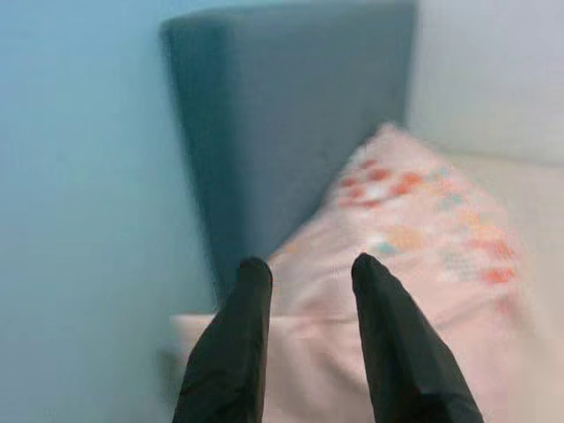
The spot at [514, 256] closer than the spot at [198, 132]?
no
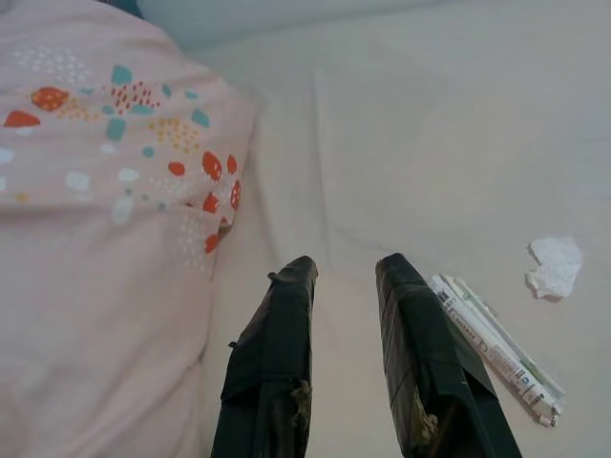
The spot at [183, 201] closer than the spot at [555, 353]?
no
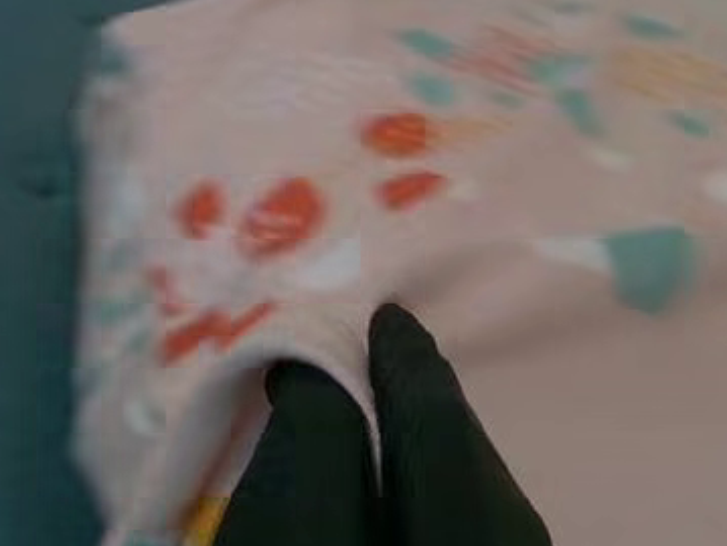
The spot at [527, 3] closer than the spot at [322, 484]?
no
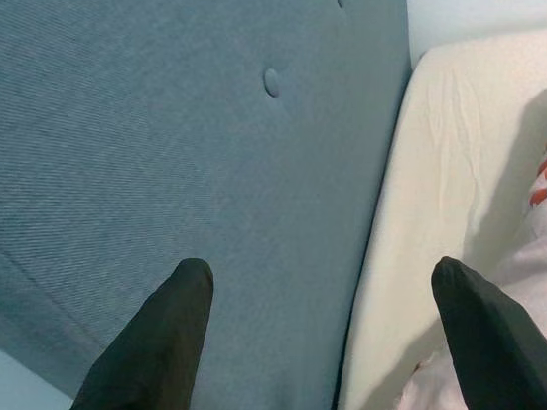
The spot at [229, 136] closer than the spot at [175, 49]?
no
